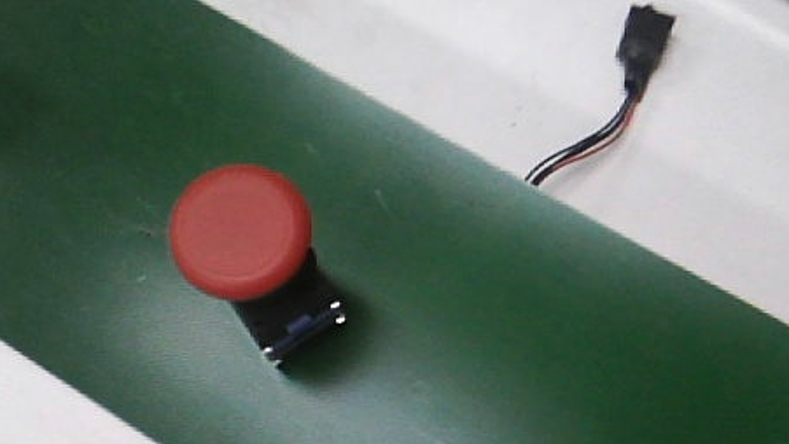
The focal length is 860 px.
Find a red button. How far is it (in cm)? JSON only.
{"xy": [240, 224], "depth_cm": 21.1}
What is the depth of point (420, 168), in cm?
30.7
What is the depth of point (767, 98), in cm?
38.3
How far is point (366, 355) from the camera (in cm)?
29.2
